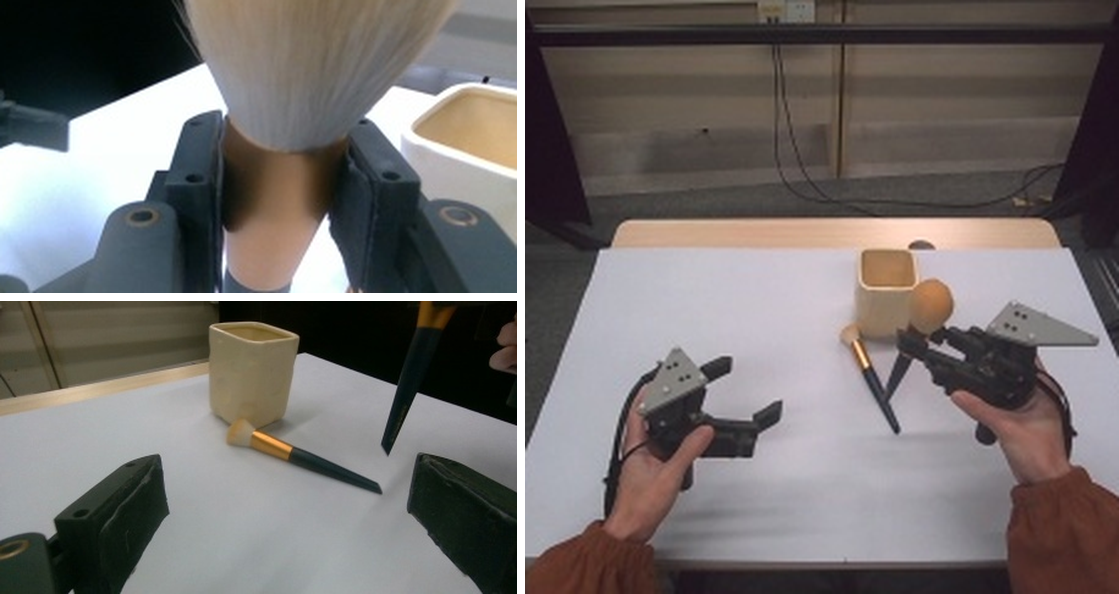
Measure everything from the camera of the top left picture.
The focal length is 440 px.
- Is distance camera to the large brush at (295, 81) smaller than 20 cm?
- yes
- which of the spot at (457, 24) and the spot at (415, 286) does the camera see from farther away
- the spot at (457, 24)
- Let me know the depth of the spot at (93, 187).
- 41 cm
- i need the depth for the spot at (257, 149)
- 8 cm
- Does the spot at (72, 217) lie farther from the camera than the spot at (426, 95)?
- no
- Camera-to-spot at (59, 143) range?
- 28 cm
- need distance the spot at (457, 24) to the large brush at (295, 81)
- 159 cm
